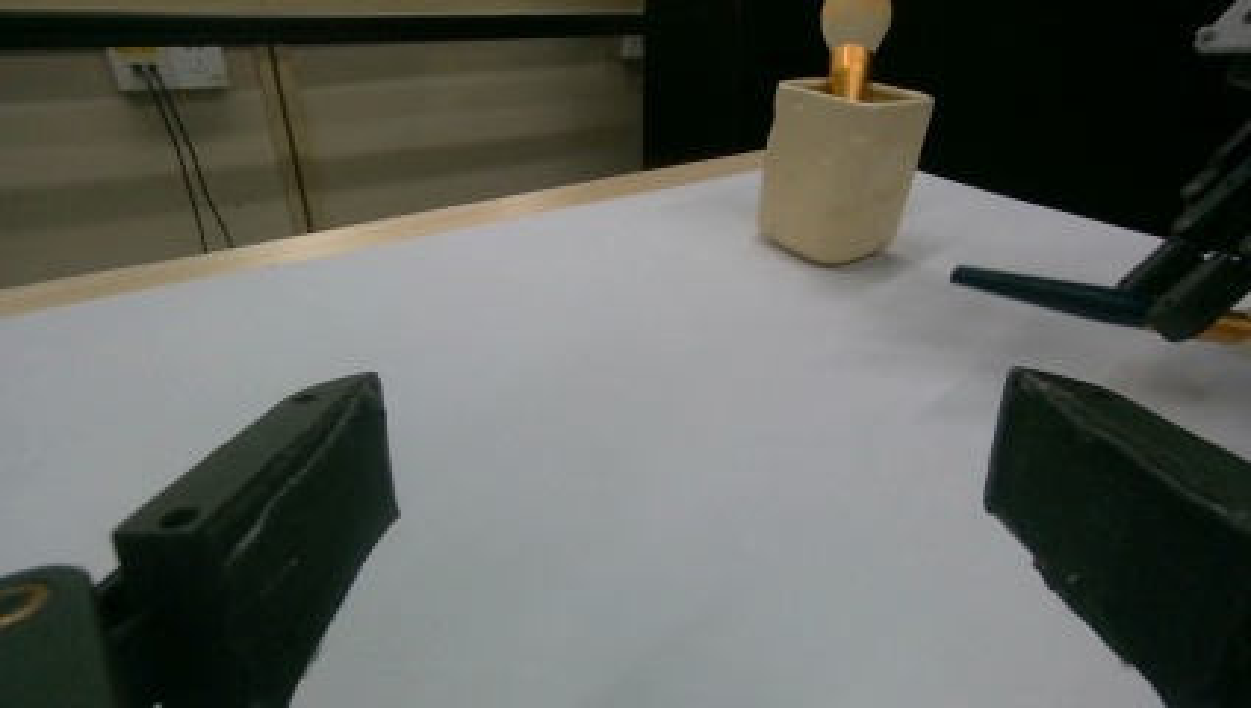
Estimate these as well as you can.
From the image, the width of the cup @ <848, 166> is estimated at 9.8 cm.
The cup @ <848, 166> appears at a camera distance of 39.7 cm.
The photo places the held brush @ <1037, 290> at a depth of 31.0 cm.
